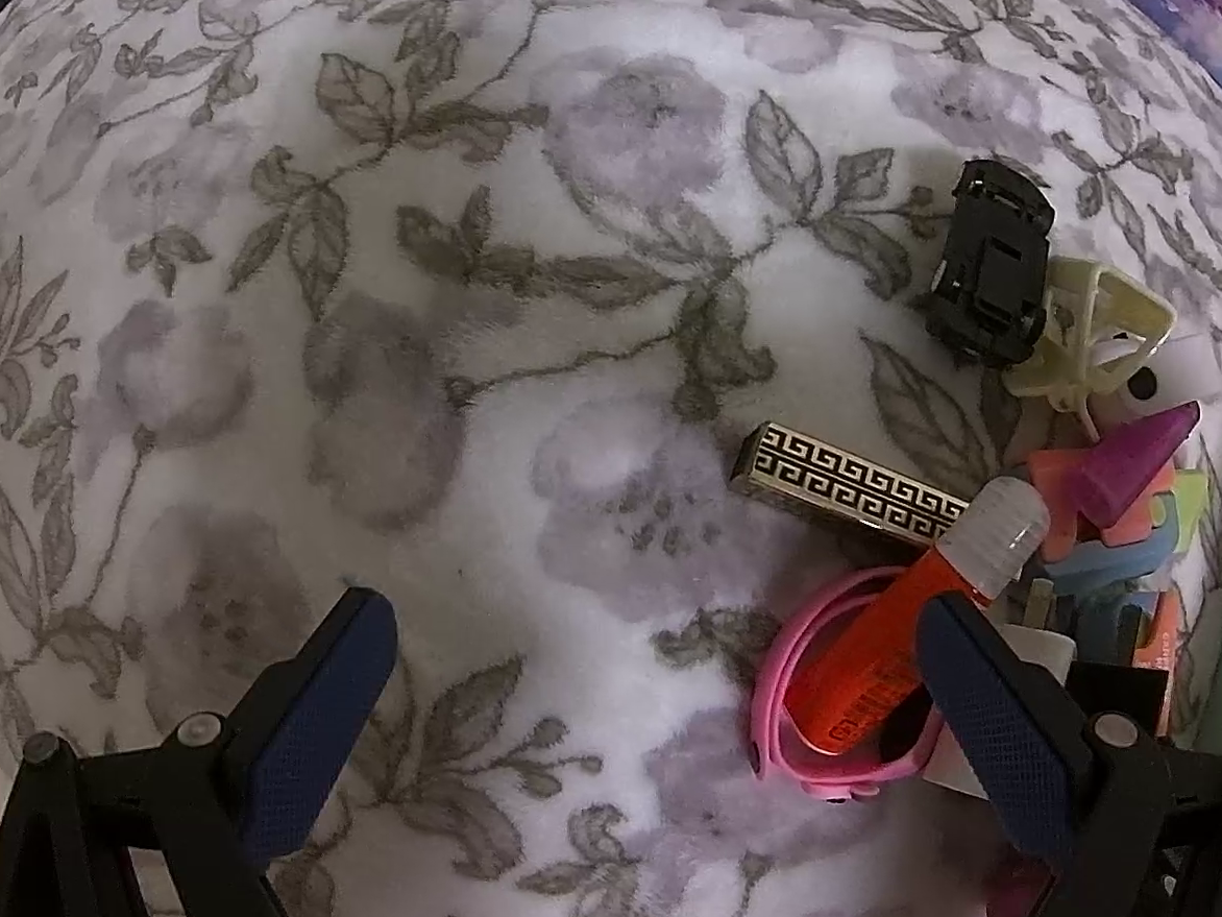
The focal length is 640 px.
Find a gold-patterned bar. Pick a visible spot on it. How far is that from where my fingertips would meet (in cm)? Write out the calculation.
Where the fingertips would meet: at (650, 581), depth ≈ 13.1 cm
Gold-patterned bar: at (784, 467), depth ≈ 14.3 cm
Ahead = object depth - fingertip depth = 14.3 - 13.1 = 1.2 cm
Right of the fingertips ≈ 3.0 cm
Down from the fingertips ≈ -2.3 cm
Distance = sqrt(ahead^2 + right^2 + down^2) = sqrt(1.2^2 + 3.0^2 + (-2.3)^2) = 4.0 cm
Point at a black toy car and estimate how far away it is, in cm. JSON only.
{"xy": [980, 307], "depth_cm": 15.5}
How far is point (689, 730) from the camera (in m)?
0.142
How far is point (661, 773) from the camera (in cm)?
13.8
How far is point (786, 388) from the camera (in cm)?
16.8
